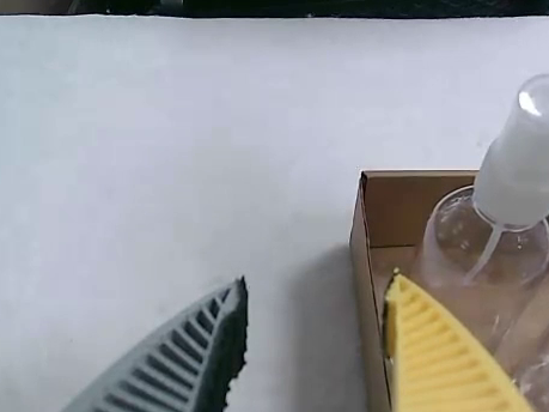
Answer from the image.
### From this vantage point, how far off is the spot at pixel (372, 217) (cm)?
approx. 27.9 cm

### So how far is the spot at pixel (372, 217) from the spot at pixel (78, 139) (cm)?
approx. 19.5 cm

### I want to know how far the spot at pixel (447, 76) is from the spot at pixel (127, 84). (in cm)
approx. 23.3 cm

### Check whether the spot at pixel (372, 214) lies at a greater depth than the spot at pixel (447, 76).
no

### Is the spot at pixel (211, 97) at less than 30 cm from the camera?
no

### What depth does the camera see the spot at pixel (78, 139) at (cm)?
approx. 34.8 cm

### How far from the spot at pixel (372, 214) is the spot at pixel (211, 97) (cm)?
approx. 15.9 cm

